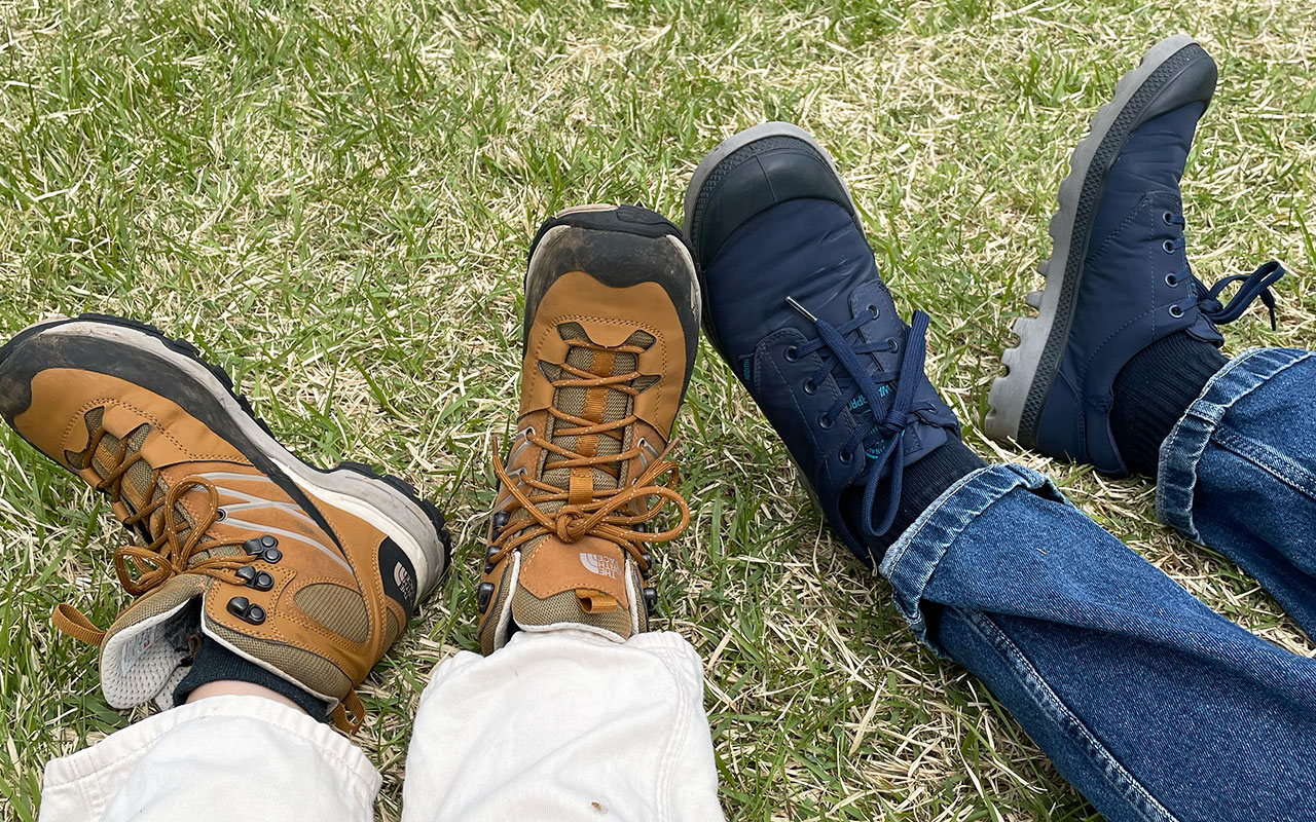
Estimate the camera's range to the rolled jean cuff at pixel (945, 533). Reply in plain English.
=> Somewhere near 61.5 centimetres.
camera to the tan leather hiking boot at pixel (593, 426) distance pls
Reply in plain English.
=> Around 68.2 centimetres.
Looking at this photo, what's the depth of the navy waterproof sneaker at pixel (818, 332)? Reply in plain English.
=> About 72.0 centimetres from the camera.
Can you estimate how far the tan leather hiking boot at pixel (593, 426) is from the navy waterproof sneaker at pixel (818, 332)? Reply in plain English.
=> 15.6 centimetres or so.
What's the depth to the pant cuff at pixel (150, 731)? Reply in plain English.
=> Its depth is about 54.4 centimetres.
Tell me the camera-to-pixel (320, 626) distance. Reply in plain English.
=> Estimated at 61.8 centimetres.
